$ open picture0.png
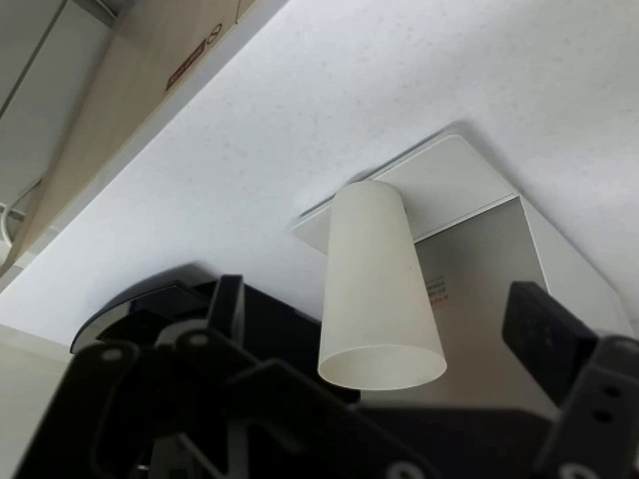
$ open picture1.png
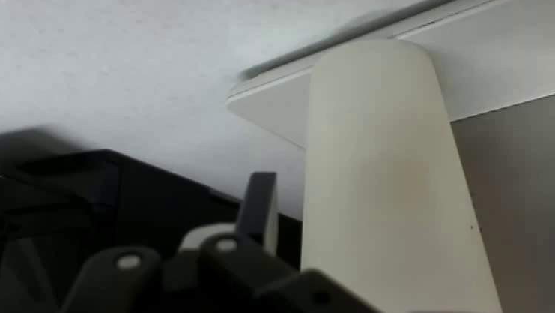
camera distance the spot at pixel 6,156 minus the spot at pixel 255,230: 0.285 m.
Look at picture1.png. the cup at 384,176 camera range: 0.209 m.
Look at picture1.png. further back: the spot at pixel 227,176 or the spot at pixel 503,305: The spot at pixel 227,176.
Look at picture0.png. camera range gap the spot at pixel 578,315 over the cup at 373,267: 0.054 m.
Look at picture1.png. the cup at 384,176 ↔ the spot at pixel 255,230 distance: 0.095 m.
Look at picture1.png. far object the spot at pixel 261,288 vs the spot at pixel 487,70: The spot at pixel 487,70.
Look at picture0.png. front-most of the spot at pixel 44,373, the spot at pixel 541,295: The spot at pixel 541,295.
